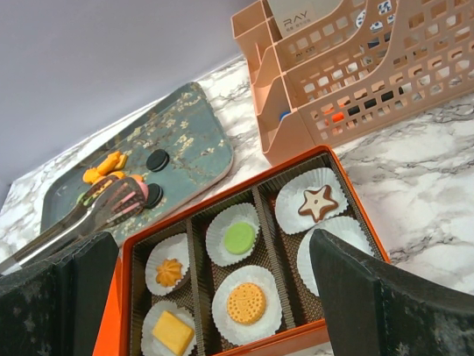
1. Would cropping away the right half of this picture keep the star at column 318, row 204 in view?
No
2. A puck slides from the star at column 318, row 204 horizontally toward the left border of the image. Will it go over the image's central vertical line?
Yes
